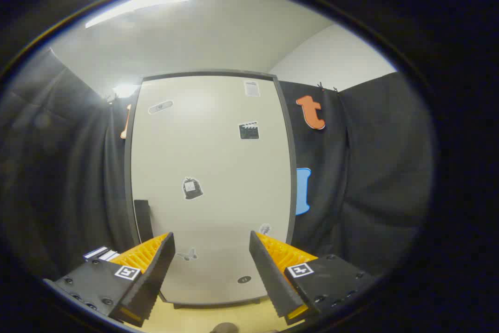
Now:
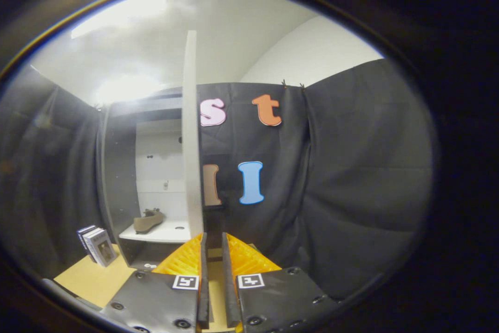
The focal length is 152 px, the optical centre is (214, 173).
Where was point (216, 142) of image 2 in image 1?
hidden
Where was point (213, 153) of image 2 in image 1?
hidden
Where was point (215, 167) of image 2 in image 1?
hidden
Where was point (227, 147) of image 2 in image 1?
hidden
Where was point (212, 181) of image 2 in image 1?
hidden
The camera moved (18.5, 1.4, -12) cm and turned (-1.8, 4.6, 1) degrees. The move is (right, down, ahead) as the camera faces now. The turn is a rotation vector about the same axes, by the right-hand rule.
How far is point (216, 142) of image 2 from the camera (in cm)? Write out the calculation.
Match in image 1: hidden, so can't triangulate
Estimated depth ≈ 94.1 cm
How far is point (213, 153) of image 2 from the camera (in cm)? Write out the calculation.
Match in image 1: hidden, so can't triangulate
Estimated depth ≈ 94.2 cm
